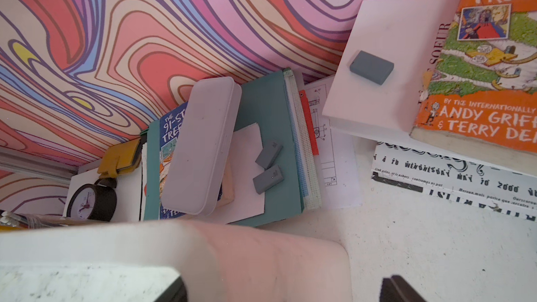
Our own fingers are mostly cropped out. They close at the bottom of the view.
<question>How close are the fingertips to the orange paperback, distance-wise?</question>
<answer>23.8cm.</answer>
